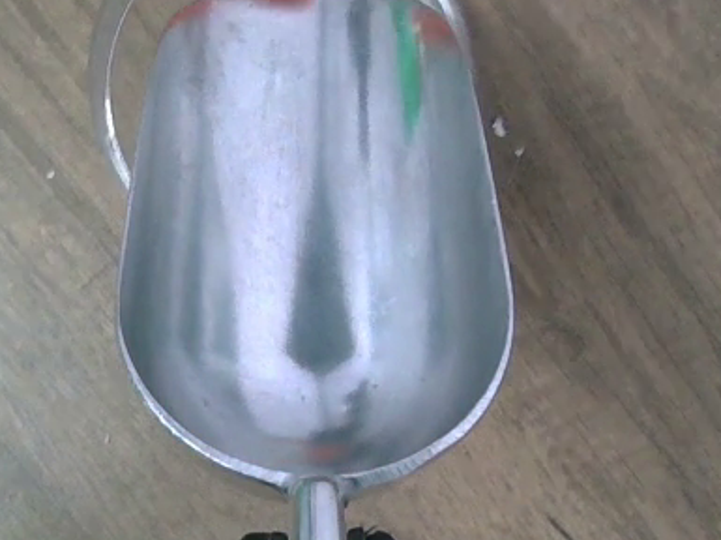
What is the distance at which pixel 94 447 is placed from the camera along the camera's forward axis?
0.693ft

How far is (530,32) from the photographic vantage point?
8.82 inches

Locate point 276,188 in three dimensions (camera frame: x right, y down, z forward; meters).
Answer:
(-0.014, -0.013, 0.118)

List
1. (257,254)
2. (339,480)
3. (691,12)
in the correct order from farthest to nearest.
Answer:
(691,12) > (257,254) > (339,480)

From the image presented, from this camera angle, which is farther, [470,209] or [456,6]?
[456,6]

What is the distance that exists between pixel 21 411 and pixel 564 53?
0.194 m

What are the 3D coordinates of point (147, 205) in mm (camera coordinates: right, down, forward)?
(-35, -10, 117)

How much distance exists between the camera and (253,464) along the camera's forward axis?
96 millimetres

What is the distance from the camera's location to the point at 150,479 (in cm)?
21.3

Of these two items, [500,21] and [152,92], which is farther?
[500,21]

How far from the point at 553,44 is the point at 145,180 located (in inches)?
5.90

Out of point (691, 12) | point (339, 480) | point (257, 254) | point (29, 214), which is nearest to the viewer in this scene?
point (339, 480)

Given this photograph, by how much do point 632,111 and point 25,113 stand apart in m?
0.180

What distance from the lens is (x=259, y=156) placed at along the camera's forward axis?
12.0 centimetres

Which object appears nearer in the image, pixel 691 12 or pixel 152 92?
pixel 152 92

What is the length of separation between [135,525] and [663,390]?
0.549 ft

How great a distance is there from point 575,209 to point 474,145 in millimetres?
106

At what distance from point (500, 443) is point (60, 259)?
0.144 m

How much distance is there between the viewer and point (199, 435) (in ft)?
0.323

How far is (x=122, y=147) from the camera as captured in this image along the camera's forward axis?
0.211 meters

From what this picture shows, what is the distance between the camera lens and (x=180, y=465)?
0.703 feet

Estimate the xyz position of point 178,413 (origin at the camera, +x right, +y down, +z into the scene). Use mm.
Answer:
(-26, 20, 100)

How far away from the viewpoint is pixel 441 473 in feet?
0.734
